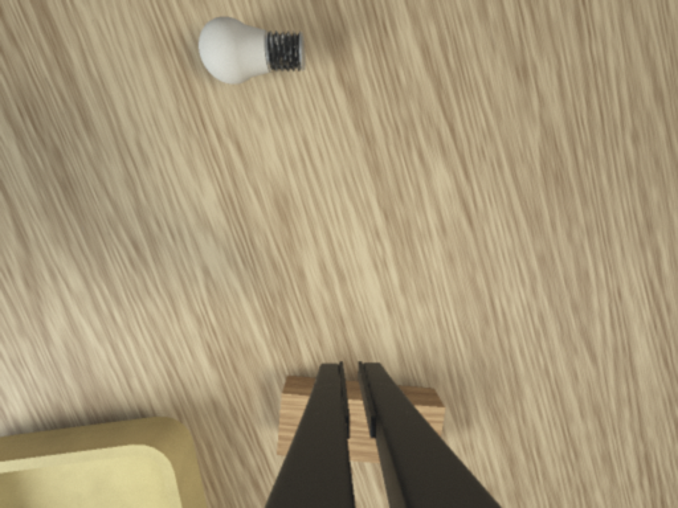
The distance separating the bulb @ 248,50 and the point at 147,242 is roughly 111 millimeters.
From the lens, the bulb @ 248,50 is about 145 millimeters away.
The range from the camera to the point at 670,76 is 171 millimeters.
